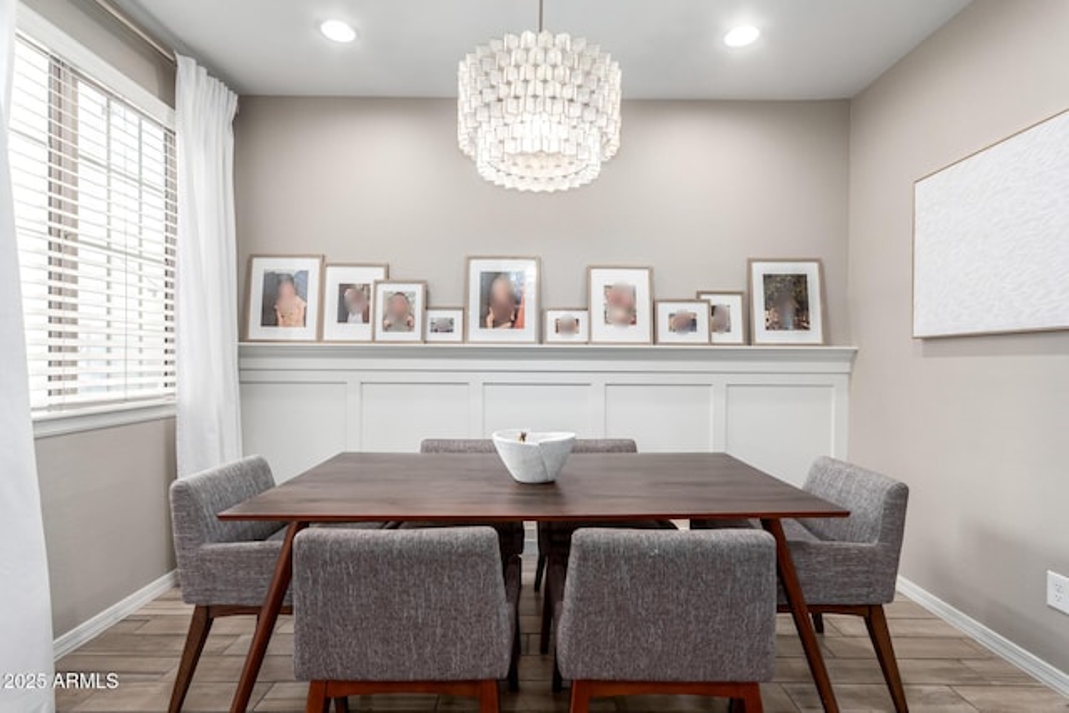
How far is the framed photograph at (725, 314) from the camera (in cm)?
330.5
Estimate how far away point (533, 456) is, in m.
1.87
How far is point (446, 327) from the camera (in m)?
3.29
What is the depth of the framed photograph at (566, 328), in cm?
329.9
